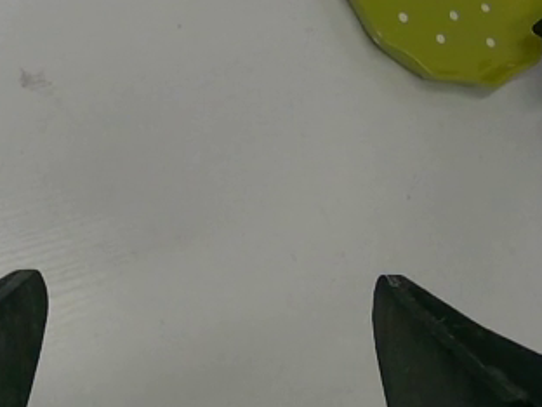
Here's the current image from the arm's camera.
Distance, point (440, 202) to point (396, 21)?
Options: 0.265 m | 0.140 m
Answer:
0.140 m
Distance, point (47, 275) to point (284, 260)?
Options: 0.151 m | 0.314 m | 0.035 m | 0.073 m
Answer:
0.151 m
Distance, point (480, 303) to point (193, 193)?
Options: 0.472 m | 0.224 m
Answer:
0.224 m
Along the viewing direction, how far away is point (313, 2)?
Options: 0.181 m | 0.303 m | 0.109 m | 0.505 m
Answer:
0.505 m
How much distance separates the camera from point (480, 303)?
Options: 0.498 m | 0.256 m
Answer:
0.498 m
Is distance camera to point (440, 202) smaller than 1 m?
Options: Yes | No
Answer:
Yes
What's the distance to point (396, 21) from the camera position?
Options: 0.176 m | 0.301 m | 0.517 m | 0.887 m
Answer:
0.517 m
